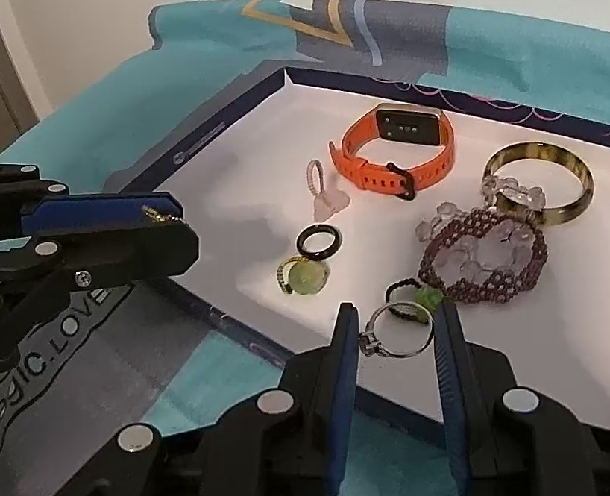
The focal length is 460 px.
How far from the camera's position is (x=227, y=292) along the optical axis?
0.227 meters

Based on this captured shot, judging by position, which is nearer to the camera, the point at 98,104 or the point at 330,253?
the point at 330,253

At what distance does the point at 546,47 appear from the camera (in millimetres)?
278

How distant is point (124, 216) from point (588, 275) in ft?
0.639

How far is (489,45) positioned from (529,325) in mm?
238

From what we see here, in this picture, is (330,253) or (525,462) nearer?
(525,462)

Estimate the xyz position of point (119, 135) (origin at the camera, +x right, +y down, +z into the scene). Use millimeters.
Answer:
(-171, -96, 381)

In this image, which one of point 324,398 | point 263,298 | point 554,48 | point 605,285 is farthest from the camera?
point 554,48

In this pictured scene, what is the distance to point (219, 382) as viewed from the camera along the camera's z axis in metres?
0.195

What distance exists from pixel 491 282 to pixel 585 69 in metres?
0.205

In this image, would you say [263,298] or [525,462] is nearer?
[525,462]

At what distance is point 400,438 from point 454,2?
329 mm

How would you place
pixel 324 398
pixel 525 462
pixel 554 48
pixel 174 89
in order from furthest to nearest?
pixel 174 89
pixel 554 48
pixel 324 398
pixel 525 462

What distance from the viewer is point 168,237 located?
13.9cm

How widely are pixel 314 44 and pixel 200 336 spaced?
0.325m

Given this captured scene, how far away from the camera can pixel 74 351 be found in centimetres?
22.5

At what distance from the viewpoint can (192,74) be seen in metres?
0.447

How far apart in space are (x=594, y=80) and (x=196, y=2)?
0.466 meters

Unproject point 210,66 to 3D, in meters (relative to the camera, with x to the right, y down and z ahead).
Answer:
(-0.107, -0.189, 0.455)

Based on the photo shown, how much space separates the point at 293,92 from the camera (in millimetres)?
333

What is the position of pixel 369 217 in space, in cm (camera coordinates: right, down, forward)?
(3.4, -1.6, 23.9)

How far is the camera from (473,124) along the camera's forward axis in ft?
0.835

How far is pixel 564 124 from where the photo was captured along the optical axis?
0.218 m
